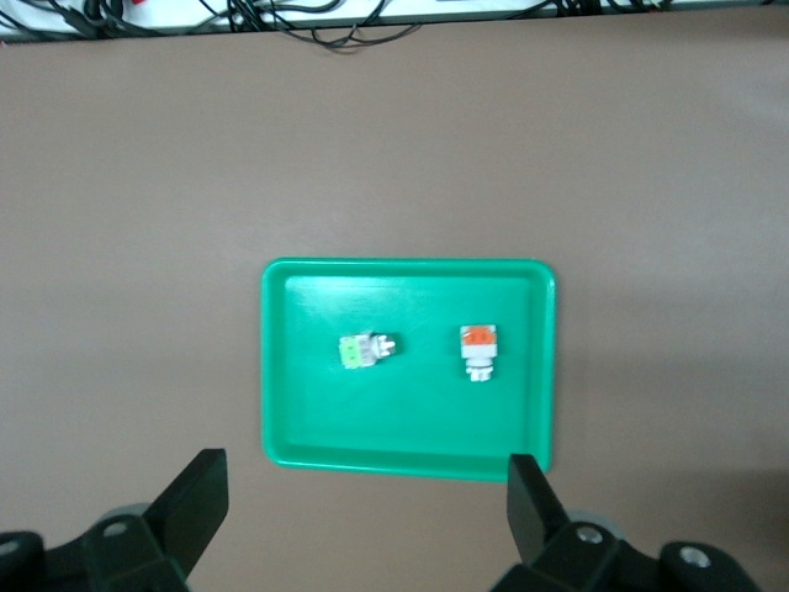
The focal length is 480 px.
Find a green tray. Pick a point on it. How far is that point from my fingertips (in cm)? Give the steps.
Where the fingertips would meet: pixel (368, 482), depth ~ 16.4 cm
Green tray: pixel (409, 413), depth ~ 57.5 cm
Forward = object depth - fingertip depth = 57.5 - 16.4 = 41.1 cm
Right of the fingertips ~ 2.4 cm
Down from the fingertips ~ 7.3 cm
Straight-line distance = sqrt(forward**2 + right**2 + down**2) = sqrt(41.1**2 + 2.4**2 + 7.3**2) = 41.8 cm
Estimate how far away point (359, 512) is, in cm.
59.0
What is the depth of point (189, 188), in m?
0.594
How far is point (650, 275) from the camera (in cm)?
53.2
